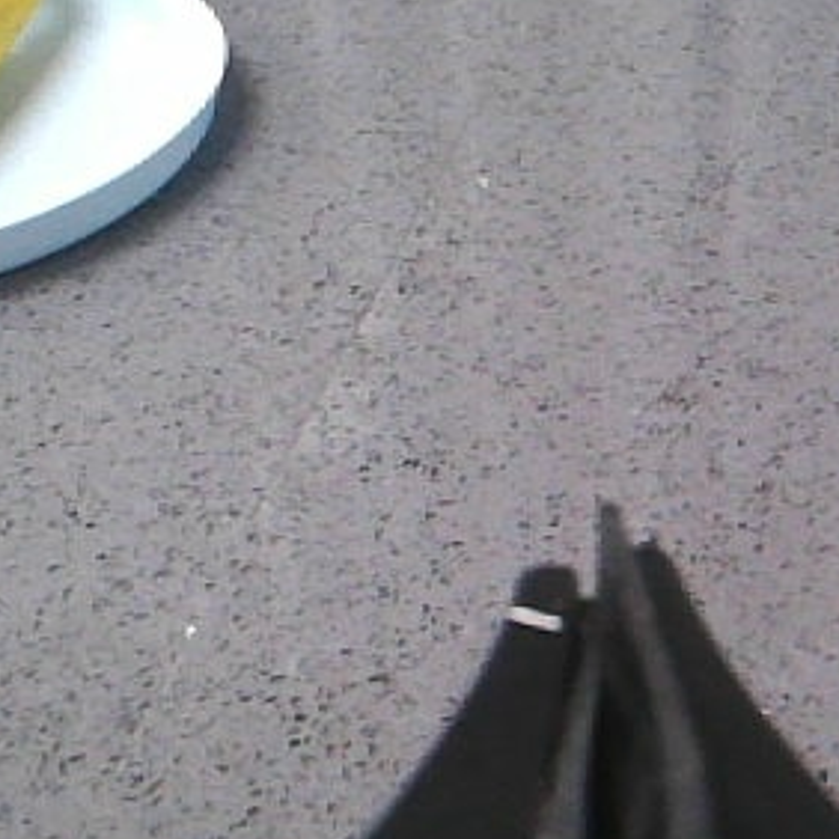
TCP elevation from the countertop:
13.7 cm
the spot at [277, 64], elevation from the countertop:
0.0 cm
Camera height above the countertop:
23.2 cm
